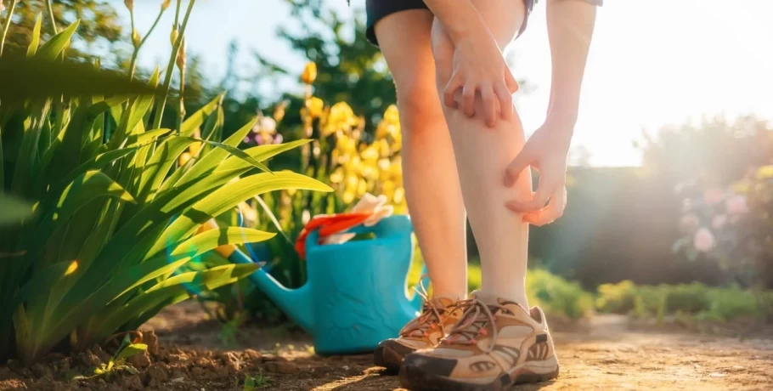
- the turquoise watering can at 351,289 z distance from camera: 245 cm
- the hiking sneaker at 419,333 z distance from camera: 204 cm
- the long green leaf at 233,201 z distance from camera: 198 cm
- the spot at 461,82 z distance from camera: 177 cm
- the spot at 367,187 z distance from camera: 350 cm
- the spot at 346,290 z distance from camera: 245 cm
